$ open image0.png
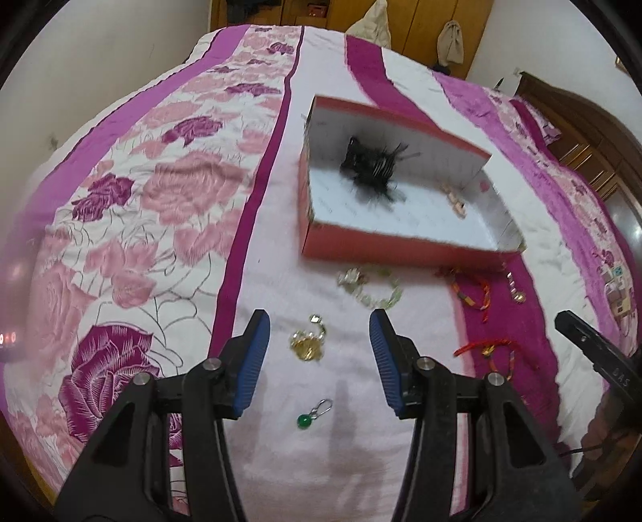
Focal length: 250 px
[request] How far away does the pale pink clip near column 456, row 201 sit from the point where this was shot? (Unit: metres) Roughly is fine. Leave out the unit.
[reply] 0.30
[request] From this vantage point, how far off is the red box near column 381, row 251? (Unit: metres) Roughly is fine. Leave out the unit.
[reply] 0.20
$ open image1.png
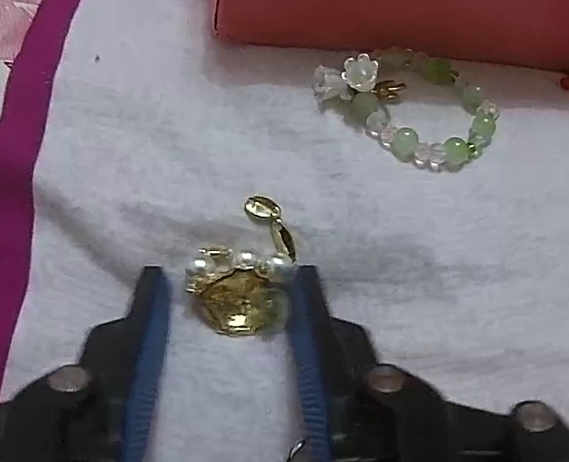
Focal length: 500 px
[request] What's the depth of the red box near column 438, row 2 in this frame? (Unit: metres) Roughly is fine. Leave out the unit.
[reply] 0.14
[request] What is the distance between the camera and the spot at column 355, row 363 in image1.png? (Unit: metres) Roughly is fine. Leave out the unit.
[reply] 0.09
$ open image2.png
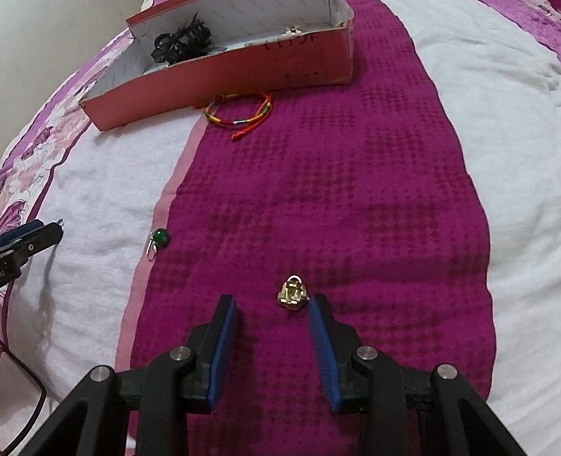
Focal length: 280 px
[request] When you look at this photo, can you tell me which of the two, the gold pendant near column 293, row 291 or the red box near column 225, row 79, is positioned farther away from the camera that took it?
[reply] red box
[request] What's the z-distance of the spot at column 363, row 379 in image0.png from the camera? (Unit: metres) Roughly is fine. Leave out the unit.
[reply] 0.16
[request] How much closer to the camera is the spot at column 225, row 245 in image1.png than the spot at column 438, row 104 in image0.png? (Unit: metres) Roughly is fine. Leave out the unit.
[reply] 0.60
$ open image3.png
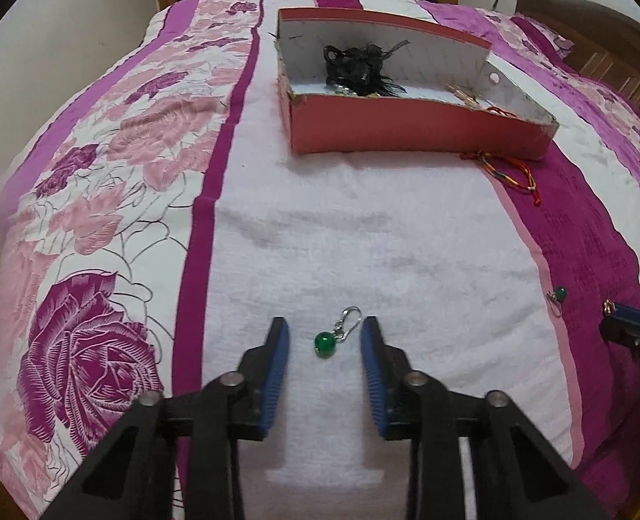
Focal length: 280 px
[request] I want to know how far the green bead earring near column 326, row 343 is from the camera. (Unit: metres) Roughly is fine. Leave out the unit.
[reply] 0.11
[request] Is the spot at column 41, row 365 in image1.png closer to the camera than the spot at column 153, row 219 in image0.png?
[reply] Yes
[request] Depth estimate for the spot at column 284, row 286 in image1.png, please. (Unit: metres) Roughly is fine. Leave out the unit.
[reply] 0.12
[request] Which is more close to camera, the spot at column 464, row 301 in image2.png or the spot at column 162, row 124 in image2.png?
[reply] spot at column 464, row 301 in image2.png
